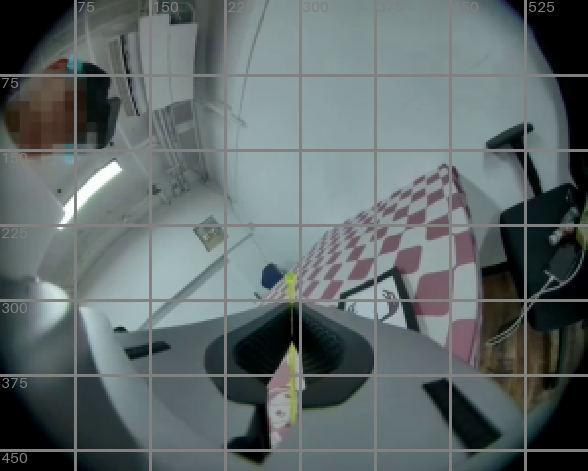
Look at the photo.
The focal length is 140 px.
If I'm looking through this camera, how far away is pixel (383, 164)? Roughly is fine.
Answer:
0.6 m
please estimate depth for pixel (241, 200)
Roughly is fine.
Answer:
2.3 m
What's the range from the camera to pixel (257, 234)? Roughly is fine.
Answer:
2.6 m
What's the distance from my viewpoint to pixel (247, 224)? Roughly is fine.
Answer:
2.6 m
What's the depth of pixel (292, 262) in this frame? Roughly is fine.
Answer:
2.3 m
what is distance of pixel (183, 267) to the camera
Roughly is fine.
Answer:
2.0 m
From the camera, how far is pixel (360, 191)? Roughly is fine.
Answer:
0.8 m
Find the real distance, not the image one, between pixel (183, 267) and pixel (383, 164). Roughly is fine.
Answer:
3.0 m
